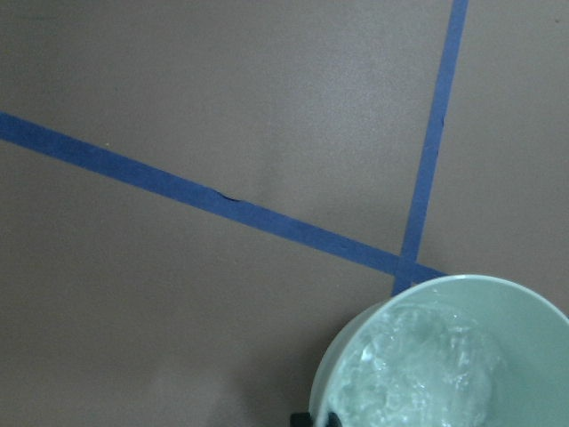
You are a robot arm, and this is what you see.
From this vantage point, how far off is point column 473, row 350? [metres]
~0.200 m
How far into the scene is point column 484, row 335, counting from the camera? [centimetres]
~20.0 cm
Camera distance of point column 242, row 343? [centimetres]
~17.7 cm
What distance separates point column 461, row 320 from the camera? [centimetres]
~19.9 cm
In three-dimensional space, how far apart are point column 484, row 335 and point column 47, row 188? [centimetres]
~20.5 cm
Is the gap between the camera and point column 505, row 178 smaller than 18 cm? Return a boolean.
false
